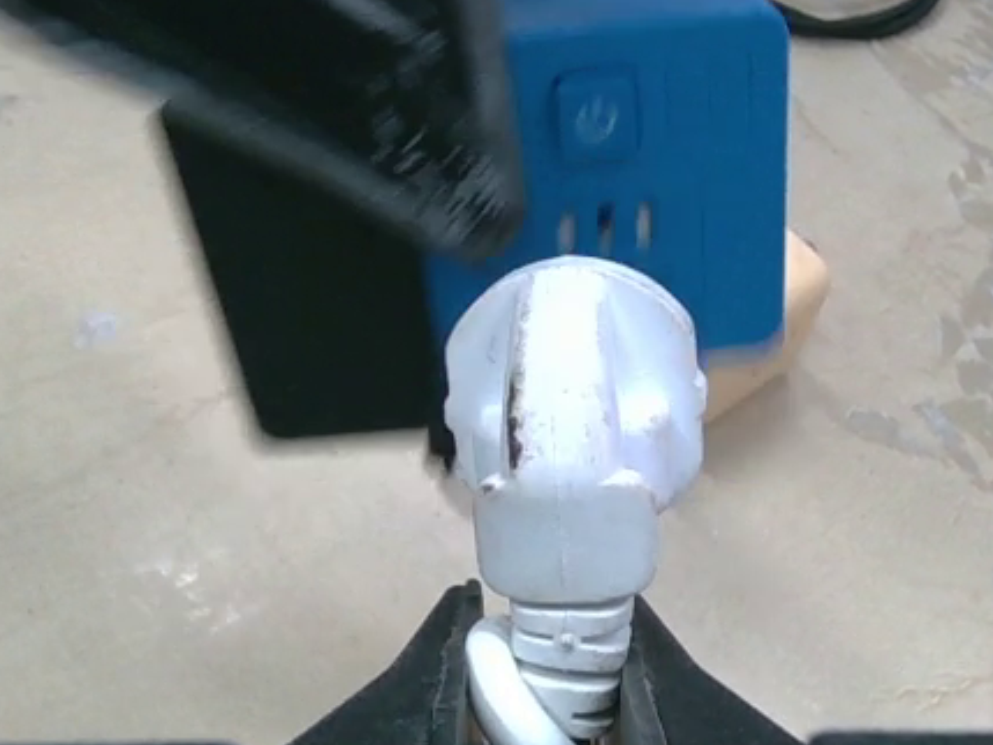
Need depth of the power button from the camera. Answer in centimetres. Leave out the unit. Answer: 14.4
Would you mind estimating how wide the power button is? Answer in centimetres. Leave out the unit. Answer: 1.2
